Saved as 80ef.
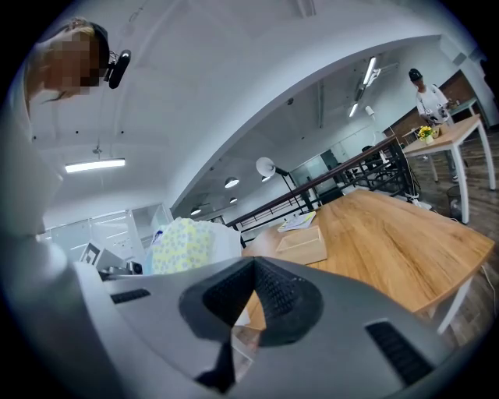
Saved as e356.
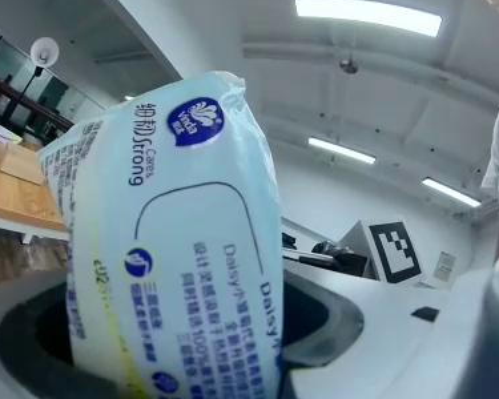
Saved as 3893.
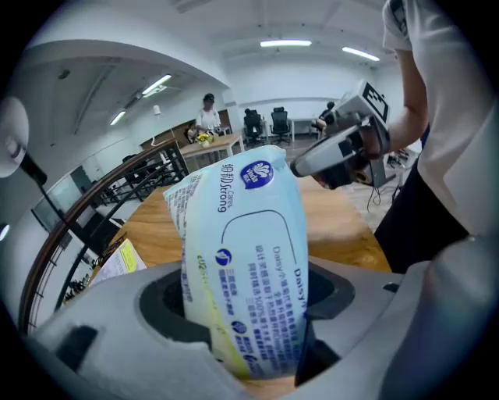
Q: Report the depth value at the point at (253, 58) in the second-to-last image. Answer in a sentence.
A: The point at (253, 58) in the second-to-last image appears at a camera distance of 2.89 metres.
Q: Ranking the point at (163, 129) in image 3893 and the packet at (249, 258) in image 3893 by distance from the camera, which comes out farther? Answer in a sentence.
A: Of the point at (163, 129) in image 3893 and the packet at (249, 258) in image 3893, the one with the larger depth is the point at (163, 129) in image 3893.
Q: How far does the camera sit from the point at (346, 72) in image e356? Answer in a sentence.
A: By my estimate, the point at (346, 72) in image e356 is 1.90 metres from the camera.
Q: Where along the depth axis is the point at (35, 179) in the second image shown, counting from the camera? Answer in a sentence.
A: From the lens, the point at (35, 179) in the second image shown is about 0.43 metres away.
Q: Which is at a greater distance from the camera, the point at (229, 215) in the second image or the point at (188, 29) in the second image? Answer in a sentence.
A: Given the point at (229, 215) in the second image and the point at (188, 29) in the second image, the farther one from the lens is the point at (188, 29) in the second image.
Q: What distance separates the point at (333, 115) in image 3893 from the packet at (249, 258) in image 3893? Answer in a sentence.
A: The point at (333, 115) in image 3893 and the packet at (249, 258) in image 3893 are 0.23 metres apart.
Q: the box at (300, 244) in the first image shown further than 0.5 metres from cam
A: Nope.
